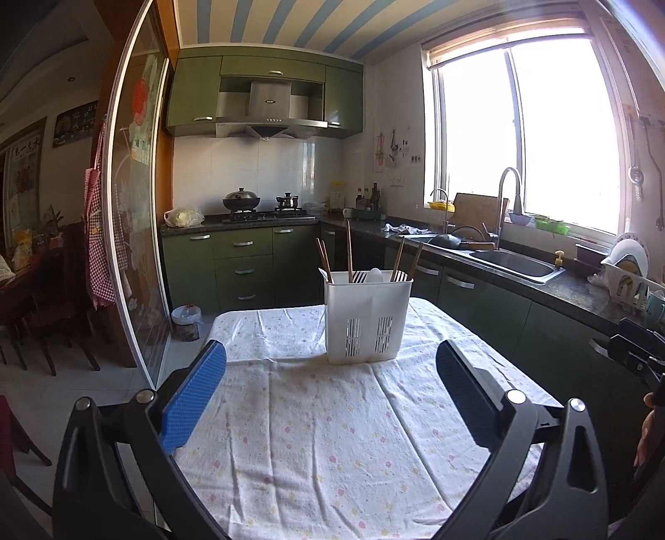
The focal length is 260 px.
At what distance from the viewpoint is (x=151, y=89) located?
0.996m

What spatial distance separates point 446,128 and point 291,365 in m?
1.872

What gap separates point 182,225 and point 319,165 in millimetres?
1488

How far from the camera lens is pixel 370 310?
0.409 meters

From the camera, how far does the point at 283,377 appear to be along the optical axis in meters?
0.401

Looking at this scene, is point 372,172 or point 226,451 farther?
point 372,172

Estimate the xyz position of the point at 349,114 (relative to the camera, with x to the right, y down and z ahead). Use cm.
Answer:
(17.7, -147.5, 205.5)

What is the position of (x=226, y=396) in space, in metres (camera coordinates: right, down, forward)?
(-0.162, 0.194, 0.343)

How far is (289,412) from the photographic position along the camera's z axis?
12.85 inches

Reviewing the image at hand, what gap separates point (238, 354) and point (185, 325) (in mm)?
1461

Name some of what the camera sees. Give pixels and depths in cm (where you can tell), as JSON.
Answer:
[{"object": "white slotted utensil holder", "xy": [365, 320], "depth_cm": 41.4}, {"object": "green kitchen counter", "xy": [573, 286]}, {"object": "glass sliding door", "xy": [133, 232]}, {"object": "steel sink", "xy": [515, 263], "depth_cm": 98.4}, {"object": "flowered white cloth", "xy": [324, 435], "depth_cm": 28.7}, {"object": "white spoon", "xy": [374, 275], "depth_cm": 44.4}]

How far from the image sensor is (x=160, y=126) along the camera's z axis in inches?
55.96

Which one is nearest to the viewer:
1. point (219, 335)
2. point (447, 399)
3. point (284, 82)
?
point (447, 399)

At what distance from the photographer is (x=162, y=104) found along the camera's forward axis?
137.2 centimetres

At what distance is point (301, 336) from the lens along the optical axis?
0.531 m

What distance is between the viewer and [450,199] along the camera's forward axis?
1631mm

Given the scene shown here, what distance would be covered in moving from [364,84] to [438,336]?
96.57 inches

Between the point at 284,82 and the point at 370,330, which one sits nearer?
the point at 370,330
